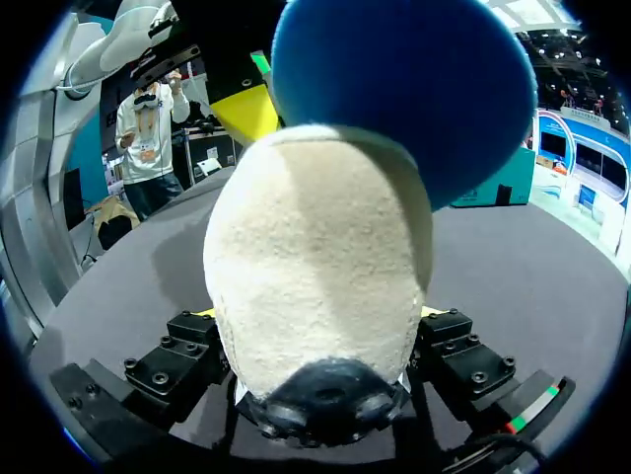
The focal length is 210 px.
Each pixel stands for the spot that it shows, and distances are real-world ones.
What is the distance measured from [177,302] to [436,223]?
328 millimetres

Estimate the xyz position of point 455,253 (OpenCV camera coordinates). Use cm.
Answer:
(15.4, 3.0, 20.0)

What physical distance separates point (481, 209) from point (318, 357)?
404 mm

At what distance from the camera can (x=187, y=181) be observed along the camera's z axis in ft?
5.417

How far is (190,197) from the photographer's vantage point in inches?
17.53

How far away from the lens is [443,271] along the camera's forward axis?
0.578ft

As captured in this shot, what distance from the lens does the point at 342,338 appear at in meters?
0.048

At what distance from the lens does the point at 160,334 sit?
114 mm

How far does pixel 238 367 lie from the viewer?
5.2 centimetres

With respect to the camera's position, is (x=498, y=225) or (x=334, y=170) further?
(x=498, y=225)

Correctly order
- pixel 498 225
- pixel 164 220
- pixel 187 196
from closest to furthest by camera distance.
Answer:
1. pixel 498 225
2. pixel 164 220
3. pixel 187 196

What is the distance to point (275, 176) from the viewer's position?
4.4 cm

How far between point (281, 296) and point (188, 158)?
2.072 metres

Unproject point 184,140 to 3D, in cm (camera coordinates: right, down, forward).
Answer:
(-123.8, -79.2, 150.7)

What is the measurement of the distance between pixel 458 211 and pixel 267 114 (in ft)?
1.158

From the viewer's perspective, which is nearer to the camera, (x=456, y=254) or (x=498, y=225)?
(x=456, y=254)

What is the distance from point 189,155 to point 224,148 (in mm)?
670

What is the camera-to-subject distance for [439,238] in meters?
0.231

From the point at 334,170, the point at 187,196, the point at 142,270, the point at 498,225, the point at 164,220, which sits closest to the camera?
the point at 334,170

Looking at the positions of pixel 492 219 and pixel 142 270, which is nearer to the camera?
pixel 142 270

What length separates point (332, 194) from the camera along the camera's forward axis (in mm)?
44

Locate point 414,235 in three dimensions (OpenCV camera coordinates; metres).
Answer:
(0.023, 0.002, 0.048)

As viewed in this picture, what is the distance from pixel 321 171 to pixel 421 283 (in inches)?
1.55
